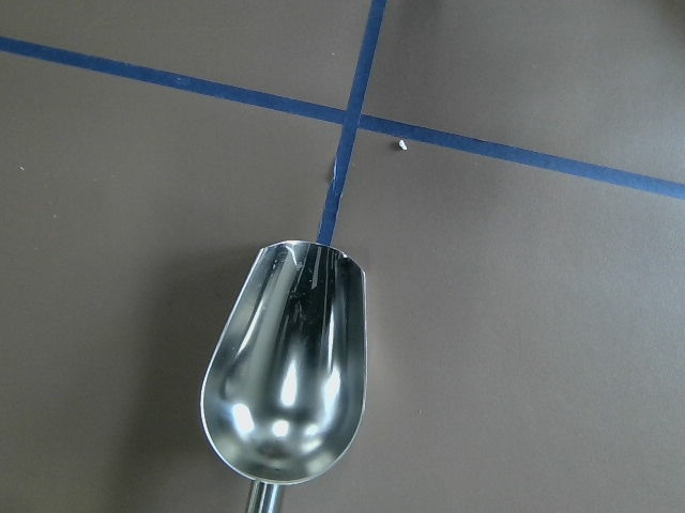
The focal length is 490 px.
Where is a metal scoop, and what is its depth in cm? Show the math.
Position in the image: (284, 369)
Edge pixels: (255, 480), (333, 247)
Span in the image = √((333 - 255)² + (480 - 247)²) = 246 px
Actual span ≈ 15.1 cm
Depth = focal length · actual span / span in the image = 490 · 15.1 / 246 = 30.1 cm
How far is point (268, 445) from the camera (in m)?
0.307
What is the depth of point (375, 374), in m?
0.340
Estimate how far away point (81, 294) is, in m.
0.341
